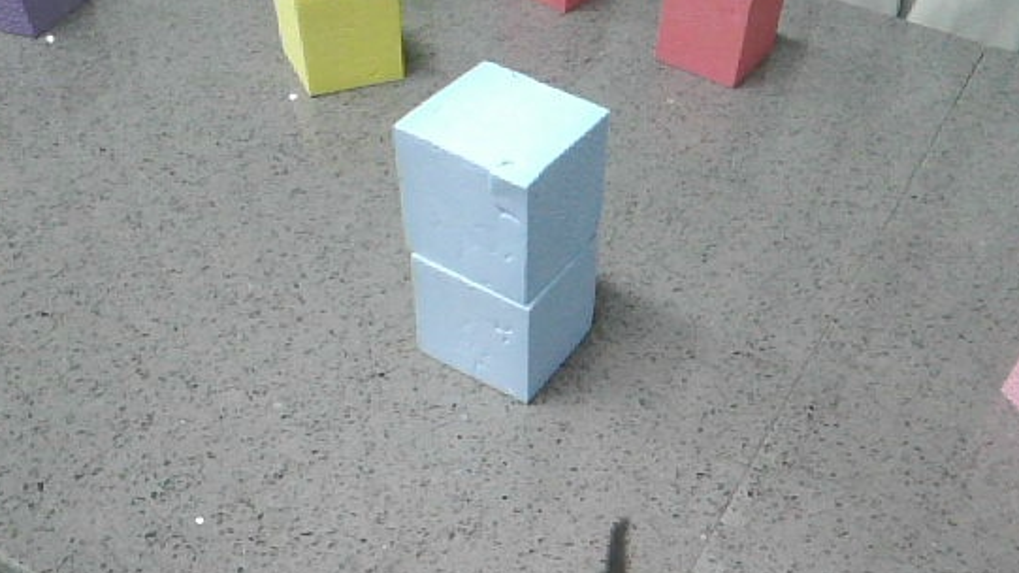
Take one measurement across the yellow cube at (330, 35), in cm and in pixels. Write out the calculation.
Real size ≈ 7.4 cm
Endpoints: (281, 39), (399, 31)
Size in the image = √((399 − 281)² + (39 − 31)²) = 118 px
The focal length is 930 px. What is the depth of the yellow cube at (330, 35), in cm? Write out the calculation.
Depth = focal length × real size ÷ size in the image = 930 × 7.4 ÷ 118 = 58.3 cm
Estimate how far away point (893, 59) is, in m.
0.641
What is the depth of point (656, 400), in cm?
42.4
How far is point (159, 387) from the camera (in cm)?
41.1
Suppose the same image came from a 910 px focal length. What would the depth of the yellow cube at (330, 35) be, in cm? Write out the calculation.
Depth = focal length × real size ÷ size in the image = 910 × 7.4 ÷ 118 = 57.1 cm
